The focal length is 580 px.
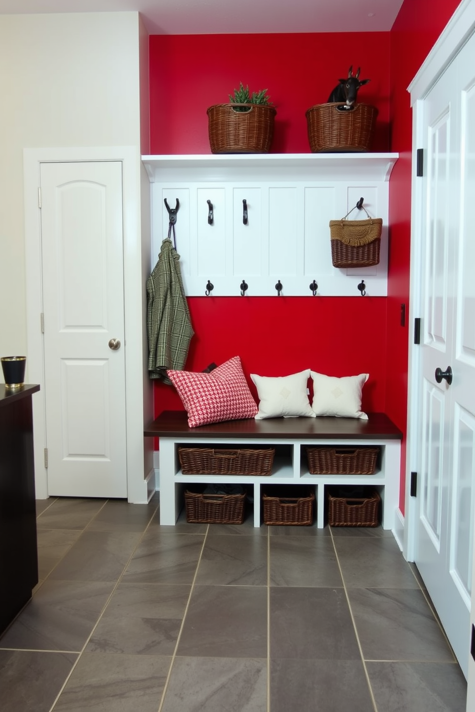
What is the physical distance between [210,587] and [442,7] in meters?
2.44

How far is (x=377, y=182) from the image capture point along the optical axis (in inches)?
133

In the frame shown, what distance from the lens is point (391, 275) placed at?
10.8 ft

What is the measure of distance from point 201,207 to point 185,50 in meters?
0.92

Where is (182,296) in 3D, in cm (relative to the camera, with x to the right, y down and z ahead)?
(-32, -35, 344)

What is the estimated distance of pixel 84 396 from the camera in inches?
135

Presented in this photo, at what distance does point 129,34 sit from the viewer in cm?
320

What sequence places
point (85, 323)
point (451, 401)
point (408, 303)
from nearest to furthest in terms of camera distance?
point (451, 401) < point (408, 303) < point (85, 323)

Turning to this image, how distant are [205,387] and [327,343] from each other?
838 mm

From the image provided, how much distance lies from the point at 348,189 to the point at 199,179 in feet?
2.88

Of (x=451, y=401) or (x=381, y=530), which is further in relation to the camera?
(x=381, y=530)

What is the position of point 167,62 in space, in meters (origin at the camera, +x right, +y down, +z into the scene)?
(-0.41, -1.73, 3.45)

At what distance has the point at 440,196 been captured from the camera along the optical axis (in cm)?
226

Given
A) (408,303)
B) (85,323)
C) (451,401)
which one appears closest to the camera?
(451,401)

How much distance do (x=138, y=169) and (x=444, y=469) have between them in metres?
2.26

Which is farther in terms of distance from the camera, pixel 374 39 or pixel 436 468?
pixel 374 39

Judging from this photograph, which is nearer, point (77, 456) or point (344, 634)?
point (344, 634)

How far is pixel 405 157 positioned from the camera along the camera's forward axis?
2.92 metres

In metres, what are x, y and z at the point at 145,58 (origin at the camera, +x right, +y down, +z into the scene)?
(-0.53, -1.73, 3.39)

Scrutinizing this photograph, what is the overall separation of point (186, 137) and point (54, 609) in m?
2.62

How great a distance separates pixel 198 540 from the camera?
9.54 ft

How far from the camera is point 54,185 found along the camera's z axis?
3.32 metres

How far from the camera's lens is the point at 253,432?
3.03m
